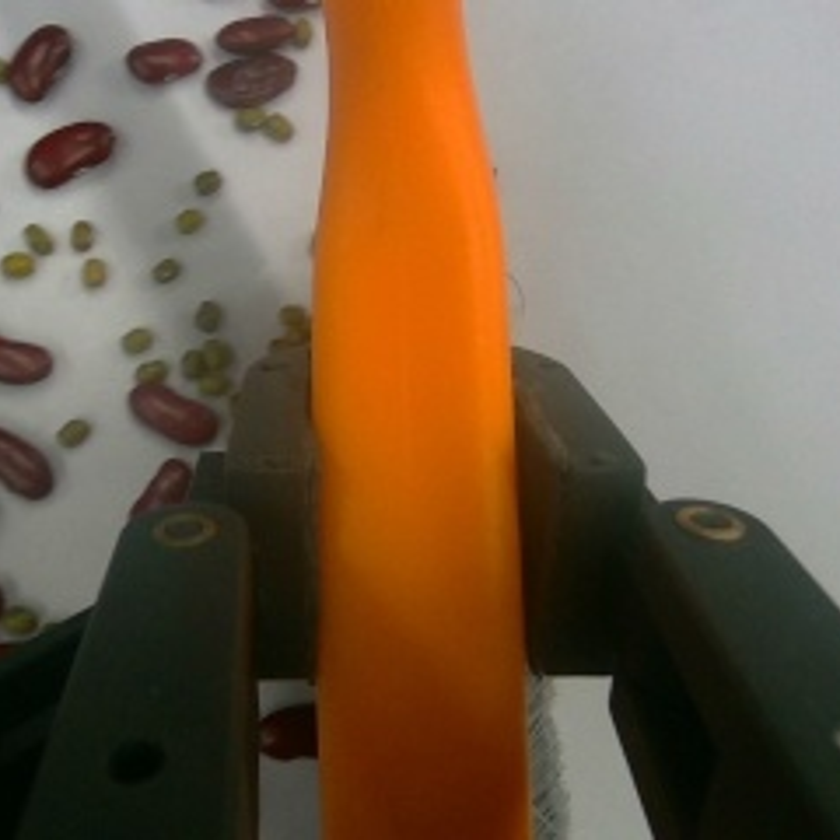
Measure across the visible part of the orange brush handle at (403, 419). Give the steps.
True span: about 1.8 cm
Edges: (316, 423), (508, 416)
Apparent span = sqrt((508 - 316)^2 + (423 - 416)^2) = 192 px
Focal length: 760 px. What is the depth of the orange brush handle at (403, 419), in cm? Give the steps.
Distance = focal length * true span / apparent span = 760 * 1.8 / 192 = 7.1 cm
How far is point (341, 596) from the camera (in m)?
0.07
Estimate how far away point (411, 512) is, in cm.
6.8
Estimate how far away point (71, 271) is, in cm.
13.2
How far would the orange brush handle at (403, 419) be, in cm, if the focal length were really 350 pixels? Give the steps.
Distance = focal length * true span / apparent span = 350 * 1.8 / 192 = 3.3 cm
